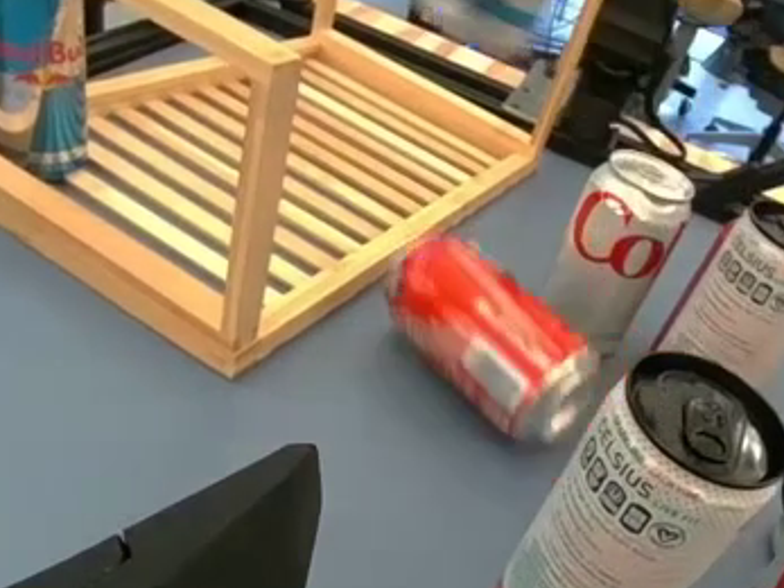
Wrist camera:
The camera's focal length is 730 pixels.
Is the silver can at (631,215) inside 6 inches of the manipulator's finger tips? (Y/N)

N

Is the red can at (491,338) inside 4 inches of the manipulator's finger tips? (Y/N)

N

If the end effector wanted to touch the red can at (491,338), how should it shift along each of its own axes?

left by 0.3 inches; down by 2.4 inches; forward by 9.4 inches

